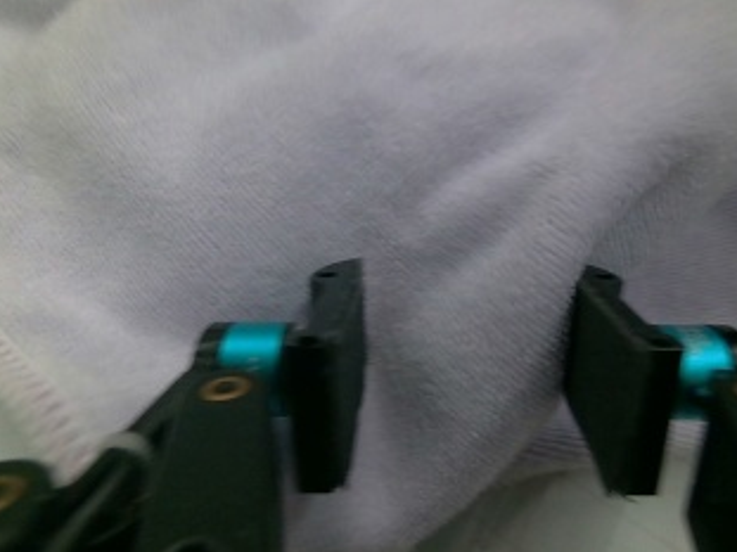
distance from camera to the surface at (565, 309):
9.3 cm
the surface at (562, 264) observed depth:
9.5 cm
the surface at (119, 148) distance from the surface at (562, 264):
10.4 cm
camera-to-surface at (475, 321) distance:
9.5 cm
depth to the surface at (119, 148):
12.7 cm
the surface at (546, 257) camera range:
9.5 cm
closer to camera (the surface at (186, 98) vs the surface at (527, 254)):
the surface at (527, 254)
